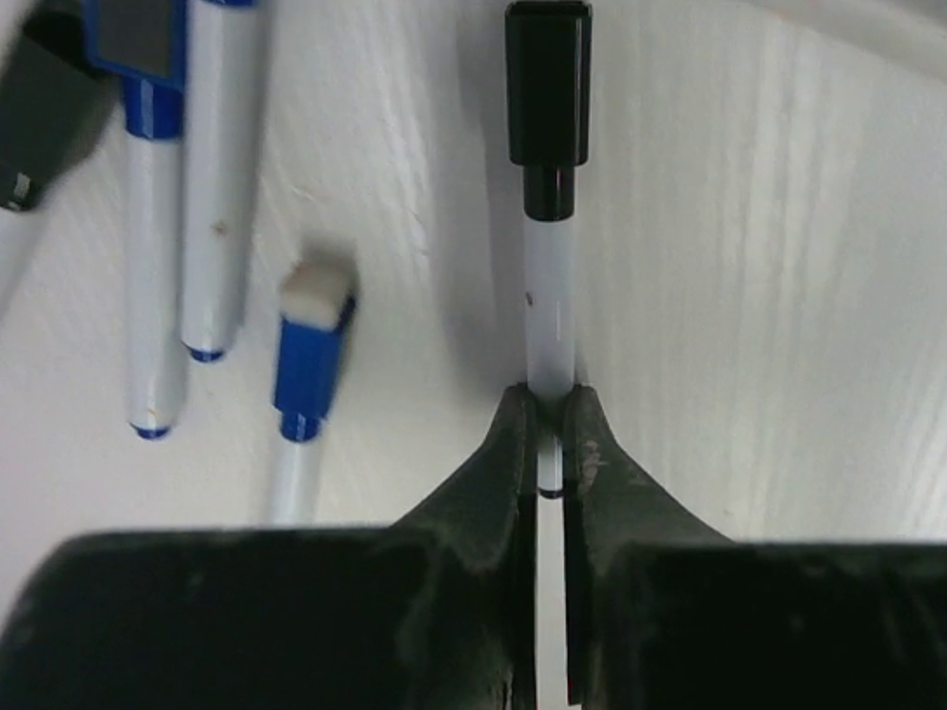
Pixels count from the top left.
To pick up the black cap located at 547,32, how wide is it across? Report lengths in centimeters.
about 1.2 cm
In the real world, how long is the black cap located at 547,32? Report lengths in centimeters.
about 2.4 cm
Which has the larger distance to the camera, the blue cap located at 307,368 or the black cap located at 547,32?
the blue cap
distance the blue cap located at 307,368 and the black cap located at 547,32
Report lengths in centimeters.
about 7.6 cm
